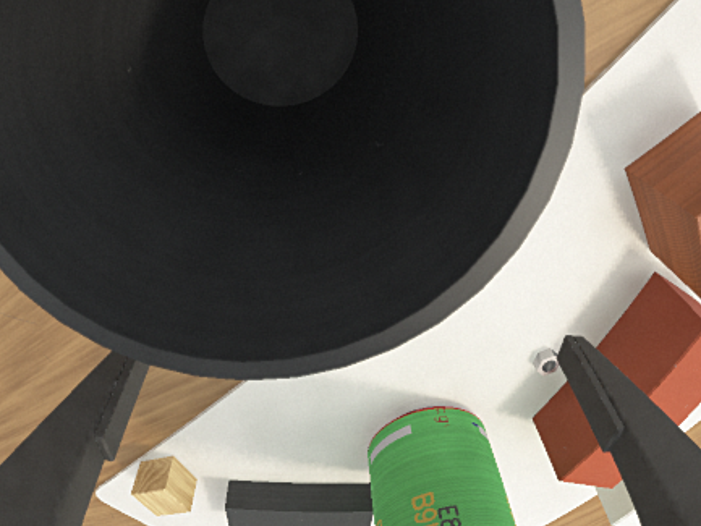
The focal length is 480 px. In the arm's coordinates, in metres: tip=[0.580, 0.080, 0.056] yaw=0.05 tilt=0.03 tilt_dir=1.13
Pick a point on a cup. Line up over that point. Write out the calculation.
Cup: pixel (251, 88)
Spot straight below the gripper: (345, 229)
Gap right in the picture ≈ -0.028 m
Gap up in the picture ≈ 0.046 m
Picture right, in the arm's axes = (cos(yaw), sin(yaw)) = (cos(0.05), sin(0.05)) = (0.999, 0.050)
Picture up, in the arm's axes = (-sin(yaw), cos(yaw)) = (-0.050, 0.999)
Move = gap right × picture right + gap up × picture up = -0.028 × (0.999, 0.050) + 0.046 × (-0.050, 0.999) = (-0.030, 0.045) m
Goal = tip + move = (0.580, 0.080) + (-0.030, 0.045) = (0.550, 0.125) m
Length of the move = √((-0.030)² + 0.045²) = 0.054 m
Lined up to begin with (within 0.02 m)? 0.054 ≥ 0.02, so no
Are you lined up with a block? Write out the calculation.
Block: pixel (298, 512)
Spot straight below the gripper: (345, 229)
Gap right in the picture ≈ -0.016 m
Gap up in the picture ≈ -0.134 m
Picture right, in the arm's axes = (cos(yaw), sin(yaw)) = (cos(0.05), sin(0.05)) = (0.999, 0.050)
Picture up, in the arm's axes = (-sin(yaw), cos(yaw)) = (-0.050, 0.999)
Move = gap right × picture right + gap up × picture up = -0.016 × (0.999, 0.050) + (-0.134) × (-0.050, 0.999) = (-0.009, -0.135) m
Goal = tip + move = (0.580, 0.080) + (-0.009, -0.135) = (0.571, -0.055) m
Length of the move = √((-0.009)² + (-0.135)²) = 0.135 m
Lined up (within 0.02 m)? 0.135 ≥ 0.02, so no
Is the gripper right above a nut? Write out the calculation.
Nut: pixel (546, 361)
Spot straight below the gripper: (345, 229)
Gap right in the picture ≈ 0.082 m
Gap up in the picture ≈ -0.053 m
Picture right, in the arm's axes = (cos(yaw), sin(yaw)) = (cos(0.05), sin(0.05)) = (0.999, 0.050)
Picture up, in the arm's axes = (-sin(yaw), cos(yaw)) = (-0.050, 0.999)
Move = gap right × picture right + gap up × picture up = 0.082 × (0.999, 0.050) + (-0.053) × (-0.050, 0.999) = (0.085, -0.049) m
Goal = tip + move = (0.580, 0.080) + (0.085, -0.049) = (0.665, 0.031) m
Length of the move = √(0.085² + (-0.049)²) = 0.098 m
Lined up (within 0.02 m)? 0.098 ≥ 0.02, so no
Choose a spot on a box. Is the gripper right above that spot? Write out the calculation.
Box: pixel (656, 363)
Spot straight below the gripper: (345, 229)
Gap right in the picture ≈ 0.116 m
Gap up in the picture ≈ -0.038 m
Picture right, in the arm's axes = (cos(yaw), sin(yaw)) = (cos(0.05), sin(0.05)) = (0.999, 0.050)
Picture up, in the arm's axes = (-sin(yaw), cos(yaw)) = (-0.050, 0.999)
Move = gap right × picture right + gap up × picture up = 0.116 × (0.999, 0.050) + (-0.038) × (-0.050, 0.999) = (0.118, -0.032) m
Goal = tip + move = (0.580, 0.080) + (0.118, -0.032) = (0.698, 0.048) m
Length of the move = √(0.118² + (-0.032)²) = 0.122 m
Lined up (within 0.02 m)? 0.122 ≥ 0.02, so no
